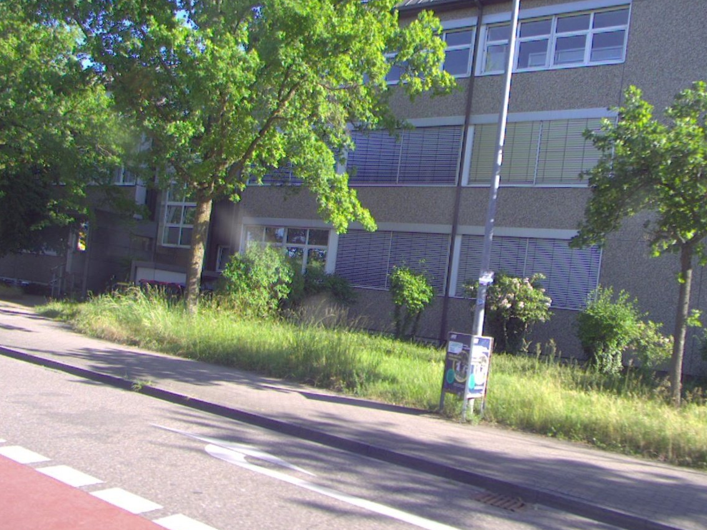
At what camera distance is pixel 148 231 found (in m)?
29.8

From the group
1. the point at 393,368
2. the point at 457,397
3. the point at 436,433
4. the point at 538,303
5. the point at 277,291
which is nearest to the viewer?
the point at 436,433

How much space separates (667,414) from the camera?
29.3ft

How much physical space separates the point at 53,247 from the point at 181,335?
62.3 ft

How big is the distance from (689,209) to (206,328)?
9757mm

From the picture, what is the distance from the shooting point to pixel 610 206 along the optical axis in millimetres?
9666

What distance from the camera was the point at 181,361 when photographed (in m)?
12.5

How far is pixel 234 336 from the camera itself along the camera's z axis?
42.3 feet

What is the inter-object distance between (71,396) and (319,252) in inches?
851

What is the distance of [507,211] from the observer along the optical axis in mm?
20625

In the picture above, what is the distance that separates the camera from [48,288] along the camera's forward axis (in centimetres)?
3323

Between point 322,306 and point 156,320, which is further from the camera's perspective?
point 322,306

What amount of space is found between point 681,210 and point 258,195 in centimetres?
1940

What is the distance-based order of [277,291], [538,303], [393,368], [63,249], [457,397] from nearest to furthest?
[457,397], [393,368], [538,303], [277,291], [63,249]

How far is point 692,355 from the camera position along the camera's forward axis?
16961 millimetres

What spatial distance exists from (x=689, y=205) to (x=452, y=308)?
12.3 metres

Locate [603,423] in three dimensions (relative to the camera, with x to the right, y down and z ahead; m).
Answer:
(3.58, 2.17, 8.45)

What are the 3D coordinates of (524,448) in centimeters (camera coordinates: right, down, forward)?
(218, 224, 756)

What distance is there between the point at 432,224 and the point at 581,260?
5477 mm

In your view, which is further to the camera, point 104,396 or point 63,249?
point 63,249

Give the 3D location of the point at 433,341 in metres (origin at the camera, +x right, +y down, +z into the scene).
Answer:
(2.89, 2.64, 21.82)

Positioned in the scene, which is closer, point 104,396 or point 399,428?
point 399,428

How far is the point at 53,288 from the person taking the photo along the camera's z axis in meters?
28.8
